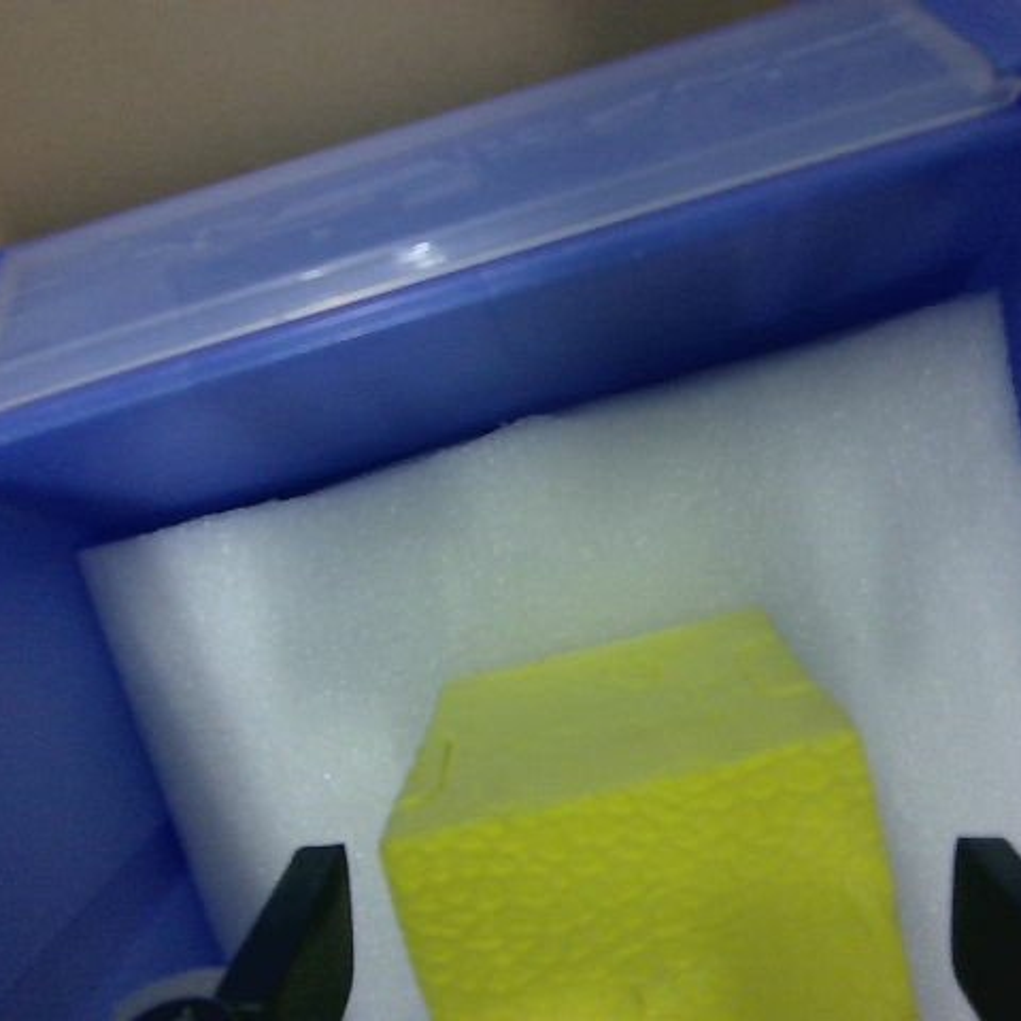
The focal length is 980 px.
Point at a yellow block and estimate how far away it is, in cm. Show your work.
Pixel: (647, 841)
Endpoints: (393, 897), (874, 807)
Apparent size = sqrt((874 - 393)^2 + (897 - 807)^2) = 489 px
Actual size: about 6.8 cm
Depth = focal length * actual size / apparent size = 980 * 6.8 / 489 = 13.6 cm
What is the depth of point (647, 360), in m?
0.183
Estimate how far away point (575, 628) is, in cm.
19.3
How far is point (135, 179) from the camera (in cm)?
19.7
